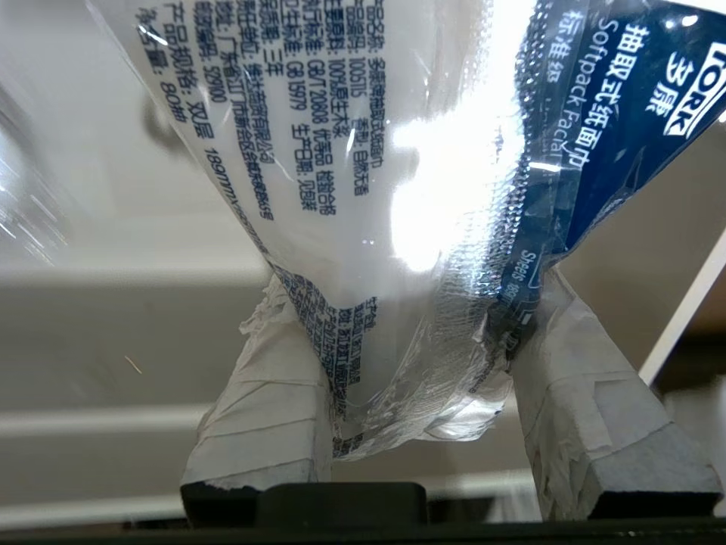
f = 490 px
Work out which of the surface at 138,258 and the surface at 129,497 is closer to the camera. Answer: surface at 129,497
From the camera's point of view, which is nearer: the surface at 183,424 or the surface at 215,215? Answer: surface at 183,424
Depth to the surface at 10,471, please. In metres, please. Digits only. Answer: 0.307
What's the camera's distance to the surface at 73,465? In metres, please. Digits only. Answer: 0.313
